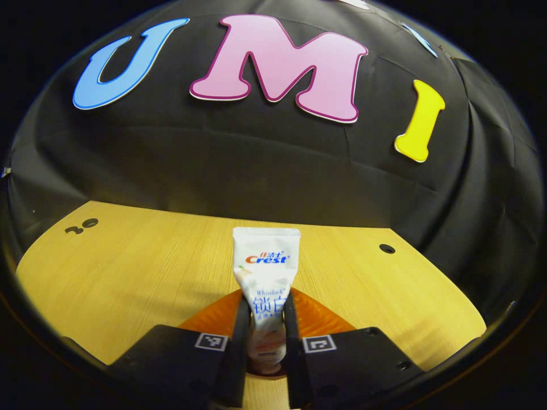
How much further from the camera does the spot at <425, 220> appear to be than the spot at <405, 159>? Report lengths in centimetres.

~13.4 cm.

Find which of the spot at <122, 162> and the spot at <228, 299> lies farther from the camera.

The spot at <122, 162>.

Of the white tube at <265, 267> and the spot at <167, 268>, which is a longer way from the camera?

The spot at <167, 268>.

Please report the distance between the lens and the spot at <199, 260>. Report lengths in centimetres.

~29.9 cm.

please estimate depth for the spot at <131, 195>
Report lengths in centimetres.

~39.6 cm.

